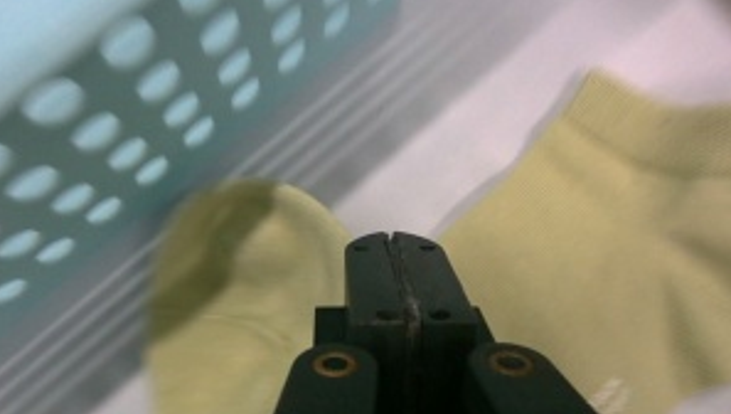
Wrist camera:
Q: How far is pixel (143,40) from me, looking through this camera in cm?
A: 8.2
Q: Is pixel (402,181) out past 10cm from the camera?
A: yes
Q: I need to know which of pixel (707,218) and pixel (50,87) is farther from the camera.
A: pixel (707,218)
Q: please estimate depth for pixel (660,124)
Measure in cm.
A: 15.1
